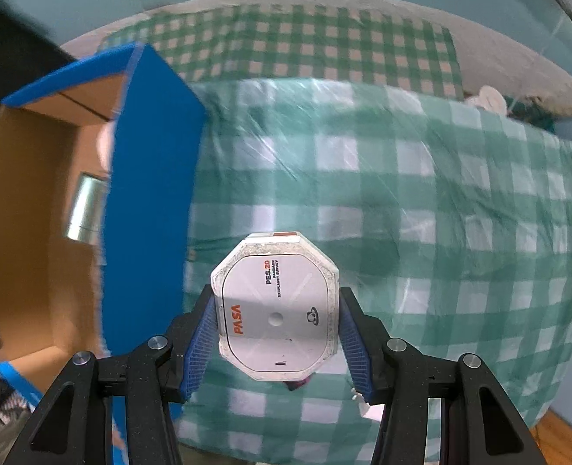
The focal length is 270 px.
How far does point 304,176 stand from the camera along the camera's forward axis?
237mm

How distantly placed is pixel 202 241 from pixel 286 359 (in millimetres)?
163

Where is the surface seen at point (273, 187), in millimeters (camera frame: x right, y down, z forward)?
(-11, -40, 240)

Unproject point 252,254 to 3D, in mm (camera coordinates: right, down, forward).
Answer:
(-14, 9, 111)

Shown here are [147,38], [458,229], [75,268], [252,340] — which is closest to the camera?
[252,340]

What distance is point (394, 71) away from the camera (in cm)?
55.3

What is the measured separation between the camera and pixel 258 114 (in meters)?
0.240

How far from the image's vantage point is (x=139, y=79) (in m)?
0.130

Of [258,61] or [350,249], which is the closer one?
[350,249]

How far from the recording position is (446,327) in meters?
0.223

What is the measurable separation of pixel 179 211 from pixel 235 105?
0.119 m

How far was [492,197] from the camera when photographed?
217 millimetres

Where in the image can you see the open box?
[40,226]

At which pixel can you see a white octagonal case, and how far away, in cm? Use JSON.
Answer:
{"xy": [275, 312], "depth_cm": 11.0}

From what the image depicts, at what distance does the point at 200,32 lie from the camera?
595mm

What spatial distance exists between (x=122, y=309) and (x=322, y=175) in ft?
0.633

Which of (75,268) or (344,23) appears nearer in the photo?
(75,268)

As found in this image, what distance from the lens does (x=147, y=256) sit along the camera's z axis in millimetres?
171

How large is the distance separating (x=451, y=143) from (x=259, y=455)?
1.343 ft
